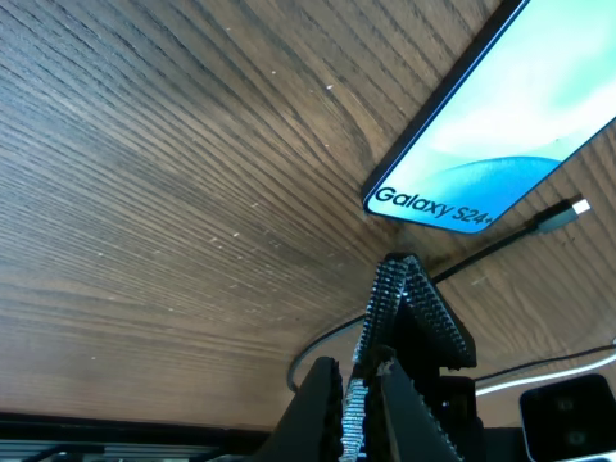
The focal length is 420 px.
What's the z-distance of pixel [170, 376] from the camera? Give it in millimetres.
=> About 333 millimetres.
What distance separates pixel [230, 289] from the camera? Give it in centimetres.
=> Close to 23.9 centimetres.
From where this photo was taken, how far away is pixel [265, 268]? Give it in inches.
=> 8.9 inches or so.
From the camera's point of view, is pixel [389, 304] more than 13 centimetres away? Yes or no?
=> yes
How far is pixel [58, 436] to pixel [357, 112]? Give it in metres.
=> Roughly 0.381 metres in a straight line.
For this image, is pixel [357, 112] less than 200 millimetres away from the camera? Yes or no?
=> yes
